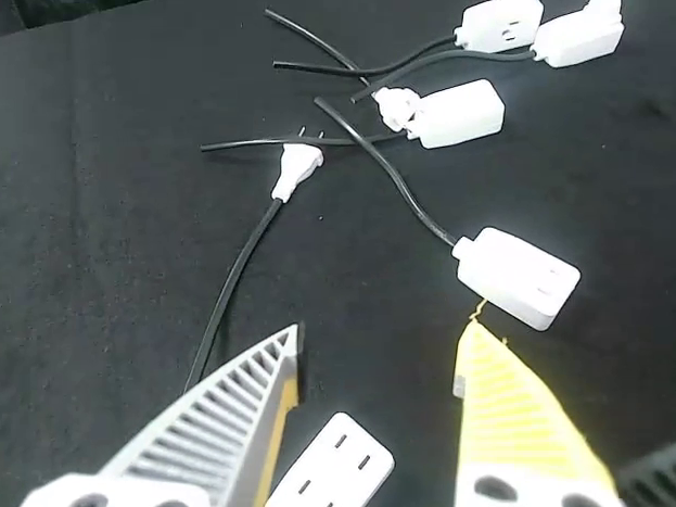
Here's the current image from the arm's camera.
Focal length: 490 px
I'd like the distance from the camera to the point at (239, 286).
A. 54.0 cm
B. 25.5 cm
B
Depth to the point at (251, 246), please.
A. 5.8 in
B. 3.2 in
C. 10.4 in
C
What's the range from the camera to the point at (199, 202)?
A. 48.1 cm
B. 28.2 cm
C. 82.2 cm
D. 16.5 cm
B
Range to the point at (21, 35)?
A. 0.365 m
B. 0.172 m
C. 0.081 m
A
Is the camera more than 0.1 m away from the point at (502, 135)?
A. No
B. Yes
B
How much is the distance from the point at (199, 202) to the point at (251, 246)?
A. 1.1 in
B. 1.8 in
B
